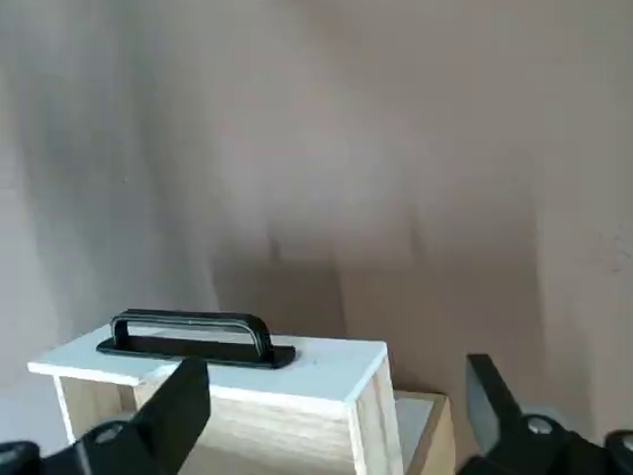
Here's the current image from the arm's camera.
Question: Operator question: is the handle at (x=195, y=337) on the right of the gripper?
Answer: No

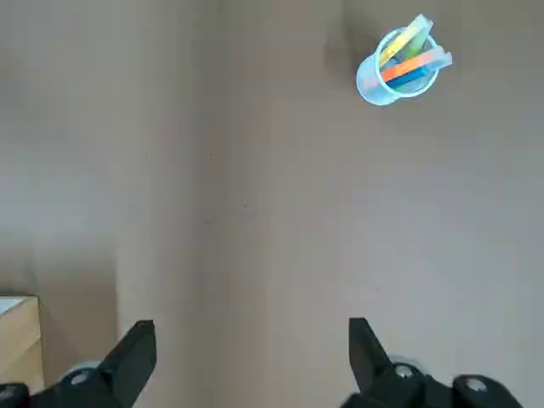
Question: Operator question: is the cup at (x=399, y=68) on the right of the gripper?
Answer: Yes

